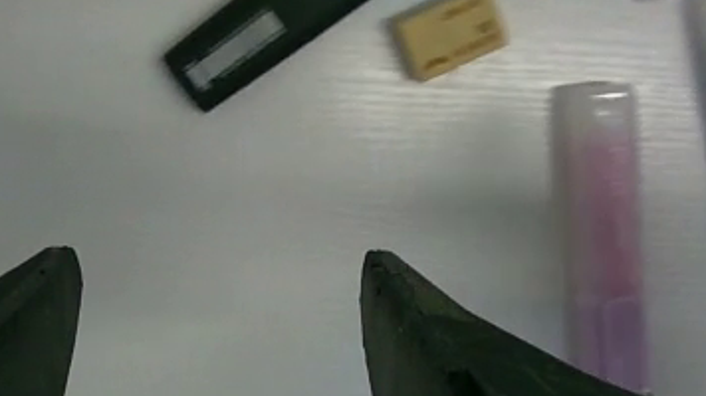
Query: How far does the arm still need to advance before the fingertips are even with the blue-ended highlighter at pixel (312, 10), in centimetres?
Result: 11.9 cm
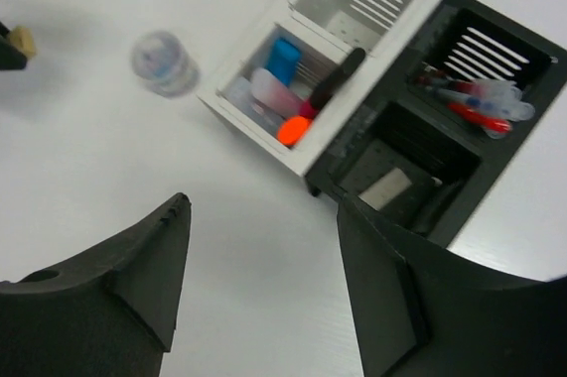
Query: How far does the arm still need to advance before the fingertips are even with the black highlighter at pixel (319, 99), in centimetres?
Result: 14.2 cm
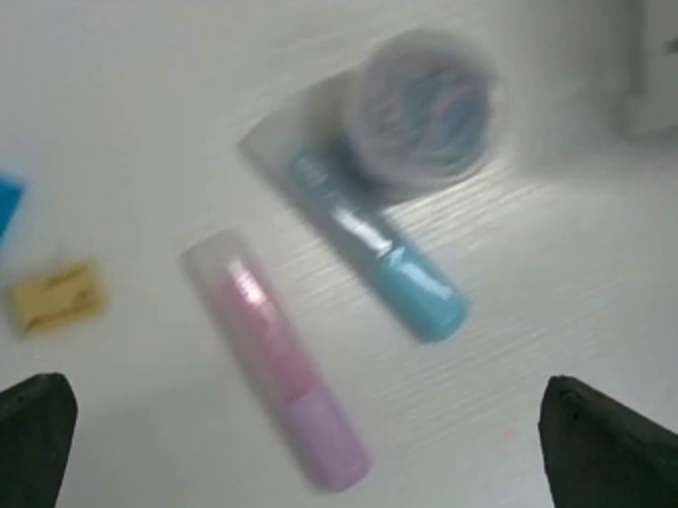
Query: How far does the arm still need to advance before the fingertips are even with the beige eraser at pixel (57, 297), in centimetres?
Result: 11.1 cm
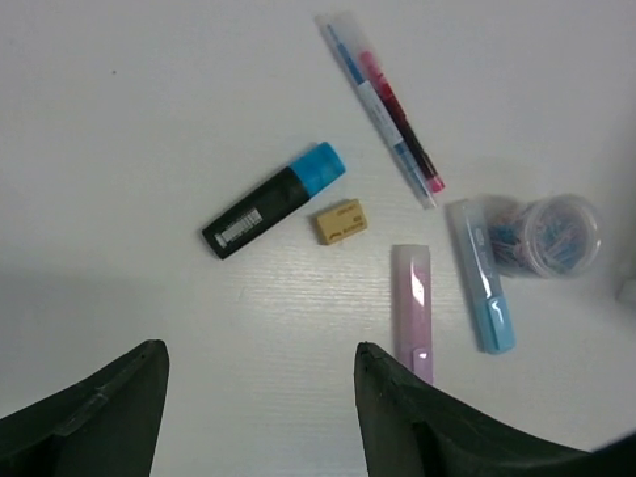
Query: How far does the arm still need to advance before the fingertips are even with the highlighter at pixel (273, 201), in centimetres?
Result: 18.0 cm
